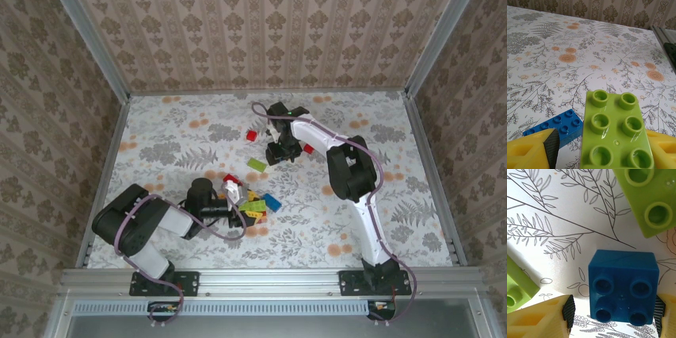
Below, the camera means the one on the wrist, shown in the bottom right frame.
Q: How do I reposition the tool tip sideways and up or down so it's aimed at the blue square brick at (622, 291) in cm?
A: Correction is 0 centimetres right and 2 centimetres up.
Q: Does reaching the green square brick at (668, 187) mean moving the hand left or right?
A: Easy: right.
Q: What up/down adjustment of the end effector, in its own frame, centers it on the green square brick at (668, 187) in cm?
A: Approximately 7 centimetres up.
